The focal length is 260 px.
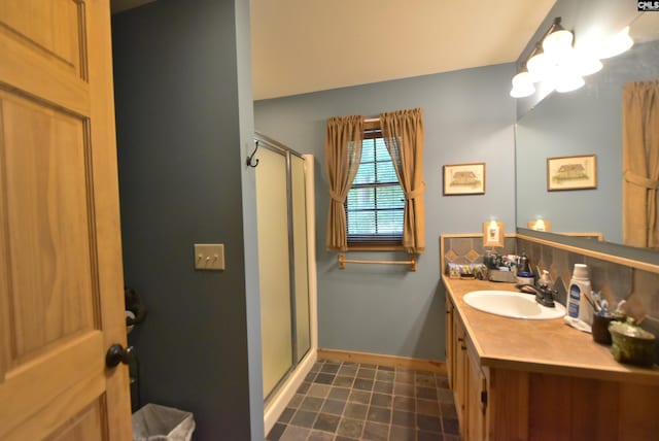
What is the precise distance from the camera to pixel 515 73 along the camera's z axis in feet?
6.63

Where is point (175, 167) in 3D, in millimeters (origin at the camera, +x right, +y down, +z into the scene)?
(-754, -260, 1263)

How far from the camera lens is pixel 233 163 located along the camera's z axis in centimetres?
118

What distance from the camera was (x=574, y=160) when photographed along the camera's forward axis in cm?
135

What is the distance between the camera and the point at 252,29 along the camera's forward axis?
1.64 meters

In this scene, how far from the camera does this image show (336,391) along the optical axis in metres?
2.01

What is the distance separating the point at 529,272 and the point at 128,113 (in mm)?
2619

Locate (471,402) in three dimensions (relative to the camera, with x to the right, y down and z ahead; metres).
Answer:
(0.68, 0.87, 1.24)

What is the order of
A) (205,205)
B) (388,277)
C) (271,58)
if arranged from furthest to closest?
(388,277)
(271,58)
(205,205)

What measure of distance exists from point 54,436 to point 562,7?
271cm

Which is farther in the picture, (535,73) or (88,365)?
(535,73)

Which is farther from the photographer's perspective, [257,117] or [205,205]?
[257,117]

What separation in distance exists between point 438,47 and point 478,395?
2.10 metres

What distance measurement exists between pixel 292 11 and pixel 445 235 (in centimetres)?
191

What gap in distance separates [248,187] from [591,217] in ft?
5.37

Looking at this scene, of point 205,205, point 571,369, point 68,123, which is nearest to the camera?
point 68,123

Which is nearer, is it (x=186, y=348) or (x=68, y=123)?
(x=68, y=123)

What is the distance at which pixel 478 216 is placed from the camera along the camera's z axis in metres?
2.13

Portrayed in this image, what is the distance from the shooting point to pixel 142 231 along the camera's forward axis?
1.33 m

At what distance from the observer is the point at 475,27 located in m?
1.63

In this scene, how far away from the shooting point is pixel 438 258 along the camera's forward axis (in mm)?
2205

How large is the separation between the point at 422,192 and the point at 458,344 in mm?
1156

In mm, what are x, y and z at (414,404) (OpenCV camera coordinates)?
(608, 1316, 1847)
